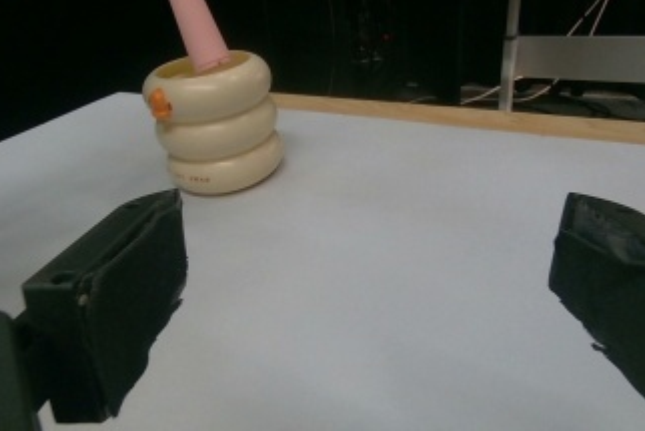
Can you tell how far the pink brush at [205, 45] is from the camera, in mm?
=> It's roughly 333 mm from the lens.
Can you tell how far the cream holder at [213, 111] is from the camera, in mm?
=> It's roughly 323 mm from the lens.
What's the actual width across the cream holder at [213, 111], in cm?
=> Just about 9.3 cm.
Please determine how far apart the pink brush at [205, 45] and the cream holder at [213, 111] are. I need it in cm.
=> Straight line: 5.4 cm.
